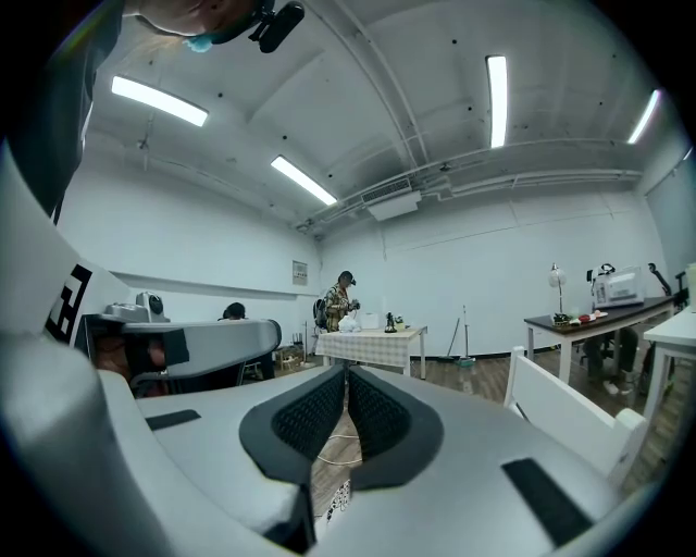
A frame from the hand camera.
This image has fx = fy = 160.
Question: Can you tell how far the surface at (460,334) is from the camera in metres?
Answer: 2.43

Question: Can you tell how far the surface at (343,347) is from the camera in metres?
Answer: 1.63

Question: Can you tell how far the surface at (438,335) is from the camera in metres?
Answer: 2.64

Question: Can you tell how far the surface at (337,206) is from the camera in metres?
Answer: 3.43

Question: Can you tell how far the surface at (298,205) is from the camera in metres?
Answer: 3.33

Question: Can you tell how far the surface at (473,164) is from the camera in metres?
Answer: 2.00

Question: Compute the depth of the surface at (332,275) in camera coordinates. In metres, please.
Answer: 4.13

